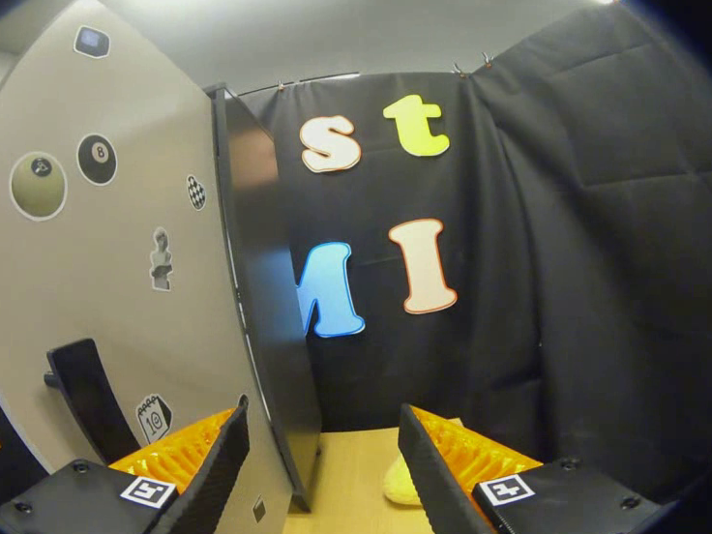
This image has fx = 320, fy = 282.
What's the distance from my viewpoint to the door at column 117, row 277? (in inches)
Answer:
The camera is 7 in from the door at column 117, row 277.
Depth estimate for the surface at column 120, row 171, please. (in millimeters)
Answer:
Roughly 190 mm from the viewpoint.
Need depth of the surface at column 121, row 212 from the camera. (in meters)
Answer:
0.19 m, roughly.
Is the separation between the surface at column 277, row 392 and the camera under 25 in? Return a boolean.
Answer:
True
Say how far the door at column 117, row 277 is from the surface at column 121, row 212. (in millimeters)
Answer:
61 mm
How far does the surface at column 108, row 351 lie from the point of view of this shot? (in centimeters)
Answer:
15 cm or so.
